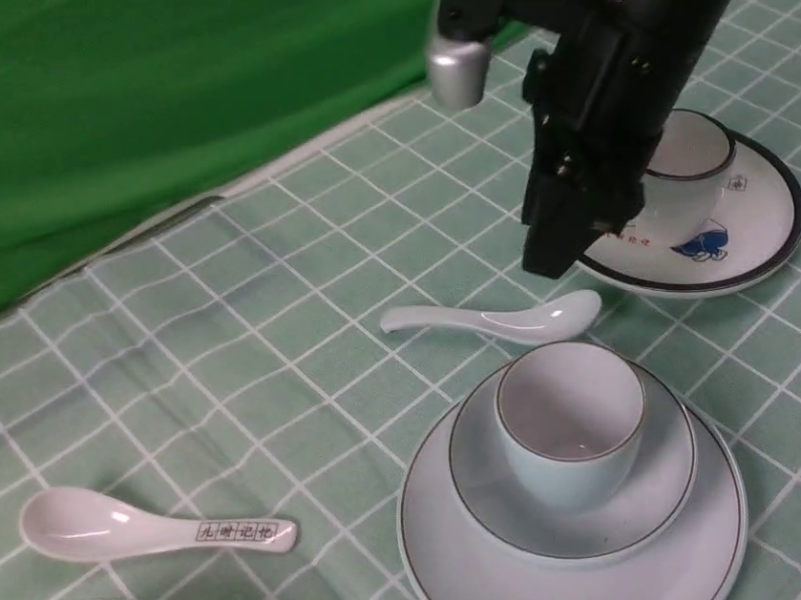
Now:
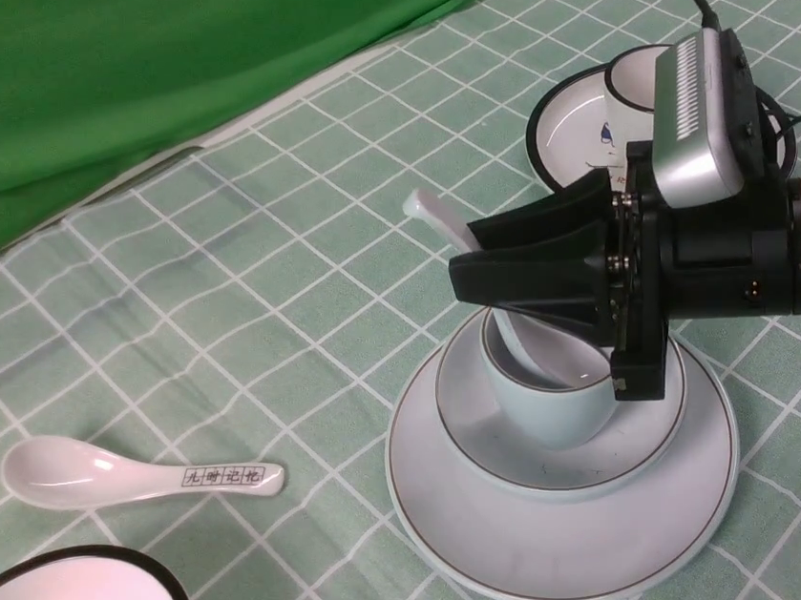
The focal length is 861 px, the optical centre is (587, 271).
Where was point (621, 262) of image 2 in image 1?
moved
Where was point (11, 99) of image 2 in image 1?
[40, 151]
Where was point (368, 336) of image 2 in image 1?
[382, 392]
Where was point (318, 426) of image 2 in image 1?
[330, 483]
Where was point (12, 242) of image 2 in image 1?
[35, 289]
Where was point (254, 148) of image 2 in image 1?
[274, 199]
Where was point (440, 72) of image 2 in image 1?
[456, 126]
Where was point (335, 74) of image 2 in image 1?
[354, 126]
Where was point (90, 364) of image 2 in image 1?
[108, 414]
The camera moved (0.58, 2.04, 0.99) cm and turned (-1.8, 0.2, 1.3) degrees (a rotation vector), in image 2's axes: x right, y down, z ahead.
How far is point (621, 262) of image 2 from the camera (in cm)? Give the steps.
Match in image 1: it moved, so can't triangulate
Estimated depth ≈ 33.6 cm
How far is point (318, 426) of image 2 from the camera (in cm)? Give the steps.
Match in image 1: (330, 483)
Lens distortion: small
Corrected for the turn = (330, 483) rotated by (1.8, -0.2, -1.3) degrees = (333, 460)
Parallax in y = 460 - 426 = 34 px
Pixels from centre = 460 - 271 = 189 px
Depth = (focal length * move down - pixels from centre * move ahead) / parallax = (861 * 2.04 - 189 * 0.99) / 34 = (1756.44 - 187.11) / 34 = 1569.33 / 34 = 46.2 cm
